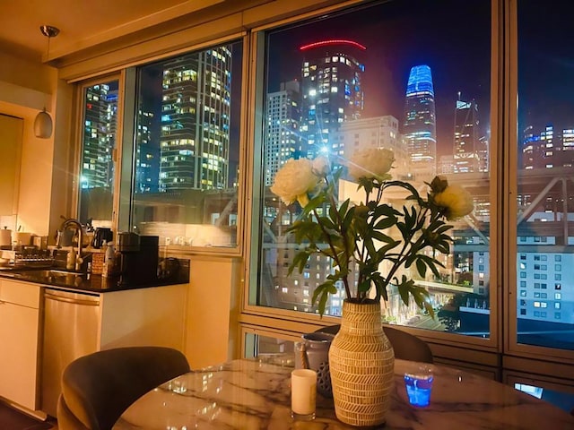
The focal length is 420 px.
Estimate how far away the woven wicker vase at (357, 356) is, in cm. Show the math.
Edge pixels: (361, 303), (361, 427)
Physical size ~ 28.2 cm
Apparent size = 427 - 303 = 124 px
Depth = focal length * physical size / apparent size = 420 * 28.2 / 124 = 95.5 cm
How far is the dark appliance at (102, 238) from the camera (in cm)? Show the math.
Edge pixels: (99, 227), (99, 248)
Physical size ~ 17.1 cm
Apparent size = 248 - 227 = 21 px
Depth = focal length * physical size / apparent size = 420 * 17.1 / 21 = 342.0 cm
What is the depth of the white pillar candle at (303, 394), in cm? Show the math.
Edge pixels: (303, 368), (301, 418)
Physical size ~ 12.0 cm
Apparent size = sqrt((303 - 301)**2 + (418 - 368)**2) = 50 px
Depth = focal length * physical size / apparent size = 420 * 12.0 / 50 = 100.8 cm
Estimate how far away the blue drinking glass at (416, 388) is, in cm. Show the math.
Edge pixels: (418, 372), (418, 407)
Physical size ~ 10.5 cm
Apparent size = 407 - 372 = 35 px
Depth = focal length * physical size / apparent size = 420 * 10.5 / 35 = 126.0 cm
